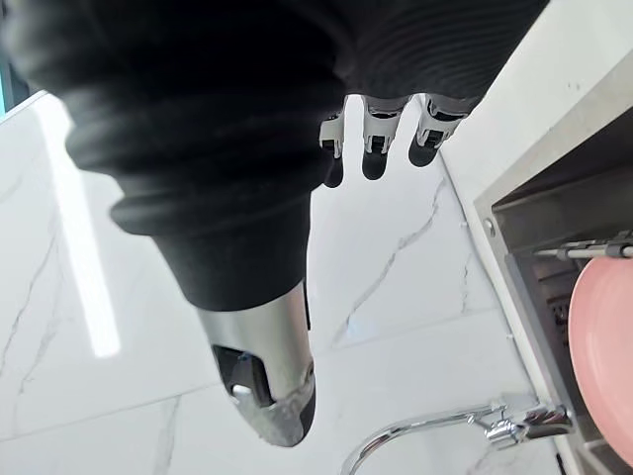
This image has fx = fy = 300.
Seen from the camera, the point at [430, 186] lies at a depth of 0.567 m.
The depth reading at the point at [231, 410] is 0.573 m.
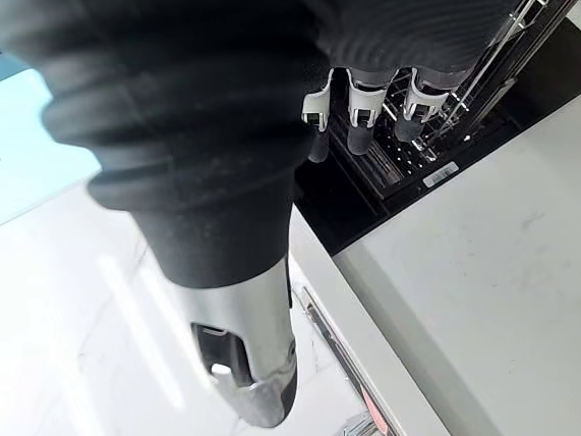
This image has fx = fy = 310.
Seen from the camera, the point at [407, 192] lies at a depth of 0.475 m.
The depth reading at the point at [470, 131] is 0.501 m.
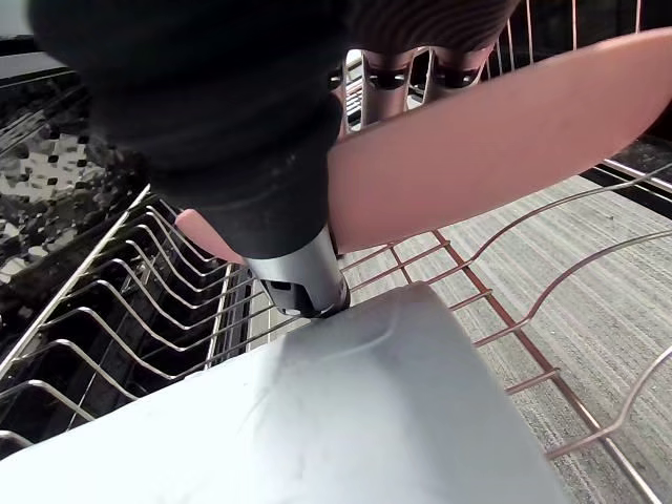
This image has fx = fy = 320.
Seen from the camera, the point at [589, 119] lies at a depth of 0.071 m.
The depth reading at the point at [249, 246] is 0.070 m.
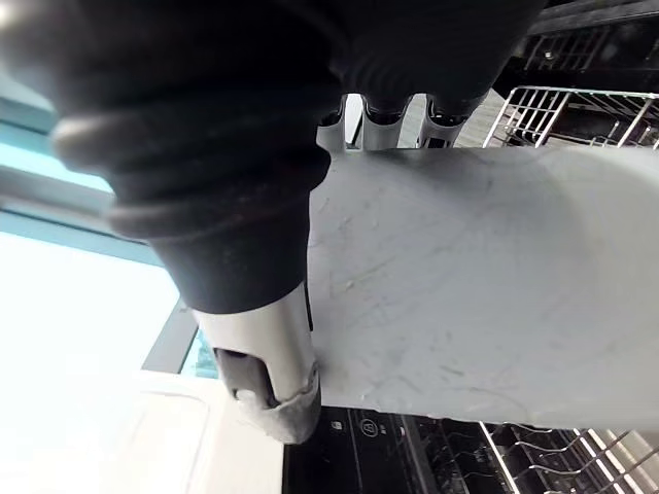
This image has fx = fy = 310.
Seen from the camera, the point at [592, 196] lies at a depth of 0.085 m.
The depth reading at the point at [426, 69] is 0.063 m.
